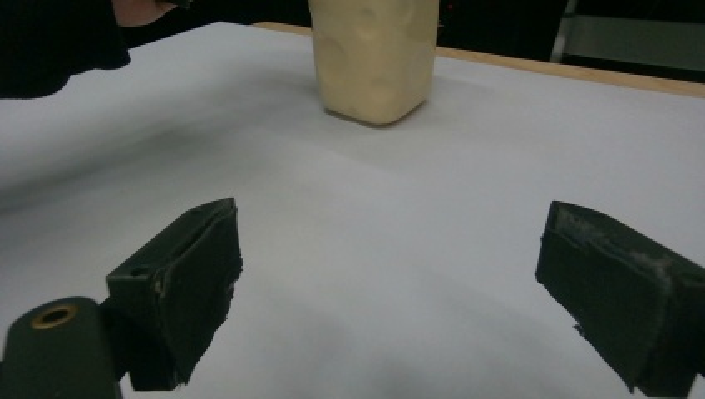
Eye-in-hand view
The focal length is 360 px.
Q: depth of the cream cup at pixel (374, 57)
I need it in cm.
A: About 26 cm.
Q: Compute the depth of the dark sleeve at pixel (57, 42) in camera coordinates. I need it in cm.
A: About 20 cm.
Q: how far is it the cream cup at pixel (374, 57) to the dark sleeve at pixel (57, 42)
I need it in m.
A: About 0.19 m.
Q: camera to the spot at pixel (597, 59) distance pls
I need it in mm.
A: About 1446 mm.
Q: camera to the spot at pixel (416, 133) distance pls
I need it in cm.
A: About 29 cm.
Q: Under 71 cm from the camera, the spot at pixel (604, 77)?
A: Yes.
